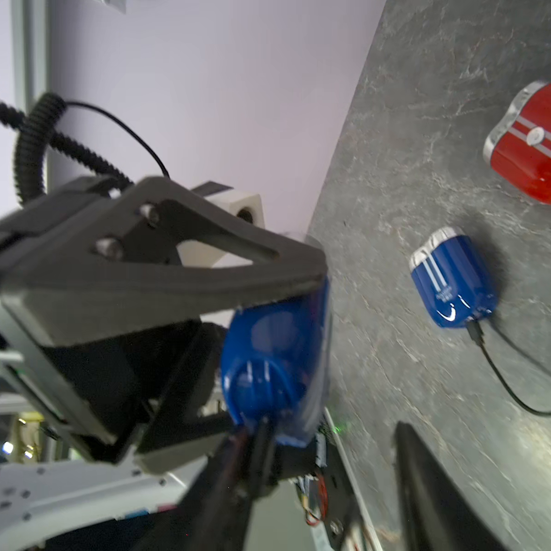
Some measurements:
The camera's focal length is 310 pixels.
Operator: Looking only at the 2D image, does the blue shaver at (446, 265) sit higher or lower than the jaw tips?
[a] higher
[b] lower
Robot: a
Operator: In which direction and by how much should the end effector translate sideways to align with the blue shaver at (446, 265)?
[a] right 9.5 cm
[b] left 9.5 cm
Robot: a
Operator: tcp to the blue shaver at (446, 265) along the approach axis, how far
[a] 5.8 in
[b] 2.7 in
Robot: a
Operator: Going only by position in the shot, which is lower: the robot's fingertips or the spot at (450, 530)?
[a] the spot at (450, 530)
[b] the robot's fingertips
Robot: a
